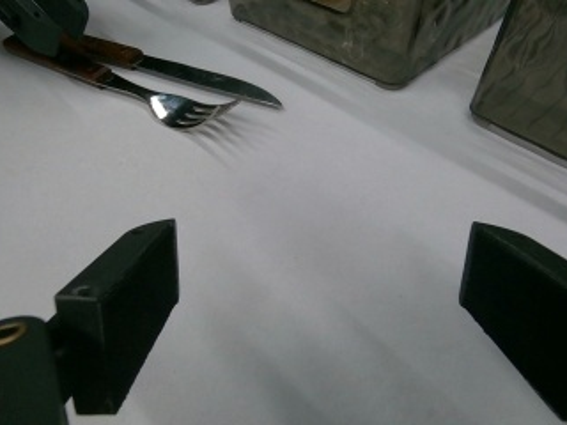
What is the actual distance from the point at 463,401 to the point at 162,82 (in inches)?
8.70

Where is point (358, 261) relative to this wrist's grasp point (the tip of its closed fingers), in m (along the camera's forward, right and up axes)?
(0.034, 0.020, -0.012)

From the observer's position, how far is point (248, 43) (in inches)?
10.07

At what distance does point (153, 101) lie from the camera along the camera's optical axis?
21.9cm

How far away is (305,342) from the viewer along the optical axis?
128mm

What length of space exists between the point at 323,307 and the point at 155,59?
195mm

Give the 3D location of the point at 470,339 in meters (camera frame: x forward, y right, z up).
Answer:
(0.125, 0.061, -0.041)

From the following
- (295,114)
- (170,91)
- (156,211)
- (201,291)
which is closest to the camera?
(201,291)

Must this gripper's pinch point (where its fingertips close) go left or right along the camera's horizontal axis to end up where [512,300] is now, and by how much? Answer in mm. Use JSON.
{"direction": "right", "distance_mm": 39}

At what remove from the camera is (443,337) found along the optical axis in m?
0.126

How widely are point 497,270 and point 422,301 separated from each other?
5.4 centimetres

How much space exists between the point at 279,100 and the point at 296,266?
10.8 centimetres

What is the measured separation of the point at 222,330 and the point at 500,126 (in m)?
0.158

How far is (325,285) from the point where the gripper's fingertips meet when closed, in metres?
0.036

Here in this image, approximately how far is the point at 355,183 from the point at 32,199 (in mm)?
150

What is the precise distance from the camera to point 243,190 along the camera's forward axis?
17.4 cm

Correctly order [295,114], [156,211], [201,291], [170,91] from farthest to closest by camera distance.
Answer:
[170,91] → [295,114] → [156,211] → [201,291]

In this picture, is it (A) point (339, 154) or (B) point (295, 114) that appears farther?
(B) point (295, 114)

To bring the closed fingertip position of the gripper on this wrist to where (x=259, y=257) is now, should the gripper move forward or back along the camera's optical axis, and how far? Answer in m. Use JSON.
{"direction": "forward", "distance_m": 0.038}

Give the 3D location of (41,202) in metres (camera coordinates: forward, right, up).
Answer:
(0.177, -0.112, 0.005)

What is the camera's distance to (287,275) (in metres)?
0.145

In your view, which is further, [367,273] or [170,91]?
[170,91]

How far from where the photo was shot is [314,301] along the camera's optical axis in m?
0.137

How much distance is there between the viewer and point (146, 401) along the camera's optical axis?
120 millimetres

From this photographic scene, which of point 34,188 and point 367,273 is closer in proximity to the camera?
point 367,273

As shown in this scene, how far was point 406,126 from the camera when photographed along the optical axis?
19.4 centimetres

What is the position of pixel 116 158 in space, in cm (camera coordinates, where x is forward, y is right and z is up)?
(19.3, -8.4, 2.7)
